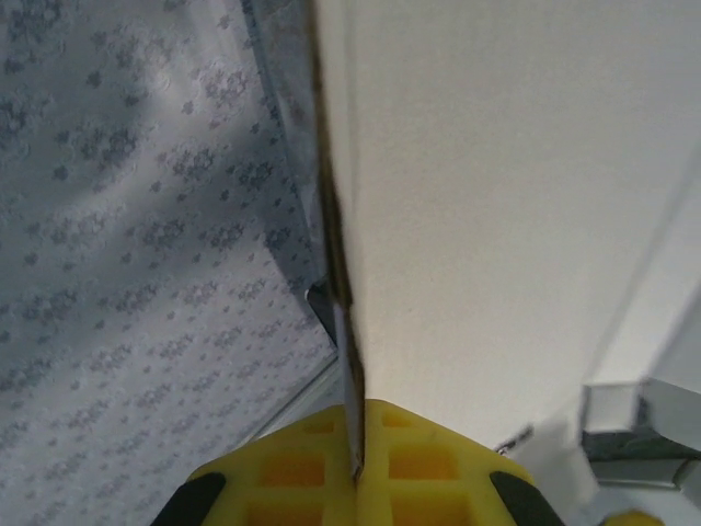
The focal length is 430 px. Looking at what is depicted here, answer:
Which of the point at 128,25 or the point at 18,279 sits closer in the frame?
the point at 128,25

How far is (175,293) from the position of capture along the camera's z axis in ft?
1.757

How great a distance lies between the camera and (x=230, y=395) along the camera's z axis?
0.747 m

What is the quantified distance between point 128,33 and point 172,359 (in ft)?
1.354

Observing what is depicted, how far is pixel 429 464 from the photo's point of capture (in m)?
0.072

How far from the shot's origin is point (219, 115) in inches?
17.65

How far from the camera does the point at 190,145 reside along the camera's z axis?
0.442 meters

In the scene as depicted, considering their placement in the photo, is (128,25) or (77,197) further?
(77,197)

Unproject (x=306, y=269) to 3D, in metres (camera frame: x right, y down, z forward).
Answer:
(-0.076, 0.009, 0.710)

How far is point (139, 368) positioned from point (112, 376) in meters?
0.035

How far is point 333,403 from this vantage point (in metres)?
0.926

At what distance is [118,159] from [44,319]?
0.182 m

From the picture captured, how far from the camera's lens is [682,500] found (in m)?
0.313

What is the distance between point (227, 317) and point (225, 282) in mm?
70

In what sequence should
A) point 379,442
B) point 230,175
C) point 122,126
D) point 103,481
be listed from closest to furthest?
point 379,442
point 122,126
point 230,175
point 103,481

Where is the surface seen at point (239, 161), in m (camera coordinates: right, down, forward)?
(-0.132, -0.119, 0.499)

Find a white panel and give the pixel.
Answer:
(515, 219)

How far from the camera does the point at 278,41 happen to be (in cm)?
38.3
